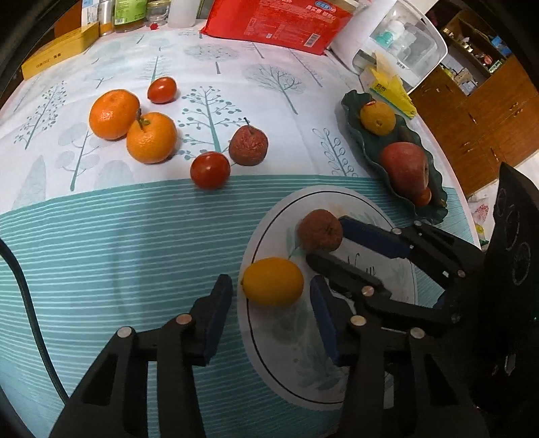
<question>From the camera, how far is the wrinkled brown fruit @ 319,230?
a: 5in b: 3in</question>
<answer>a</answer>
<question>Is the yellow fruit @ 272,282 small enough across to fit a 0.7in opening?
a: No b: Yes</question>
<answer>a</answer>
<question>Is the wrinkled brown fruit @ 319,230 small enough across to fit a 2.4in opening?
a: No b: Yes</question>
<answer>b</answer>
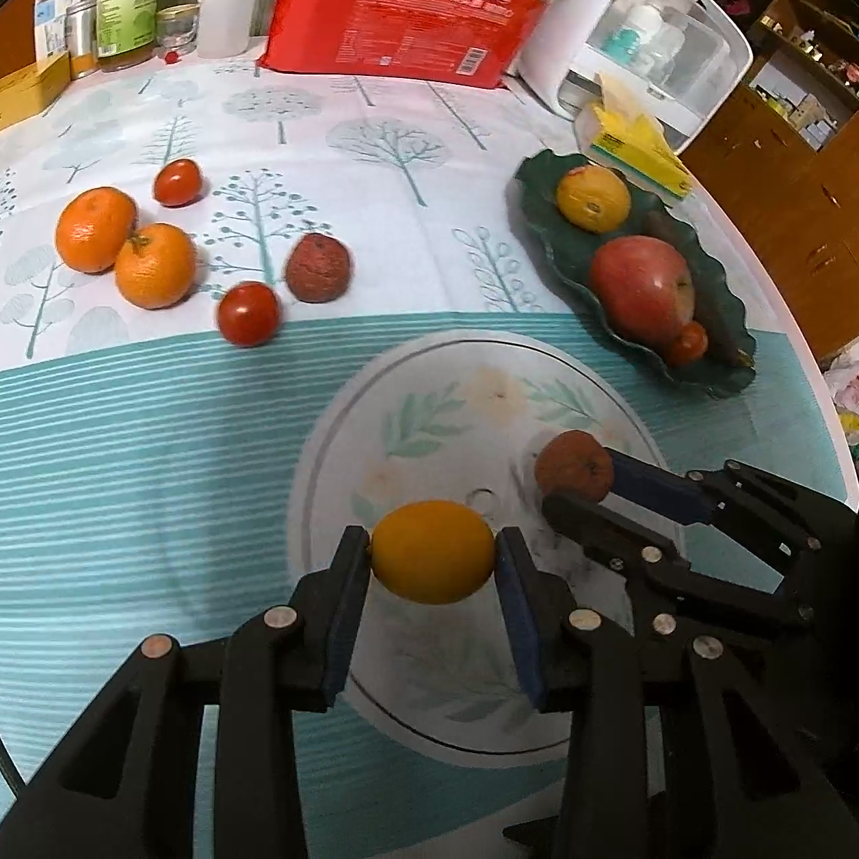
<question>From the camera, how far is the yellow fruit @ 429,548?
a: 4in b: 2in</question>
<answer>a</answer>
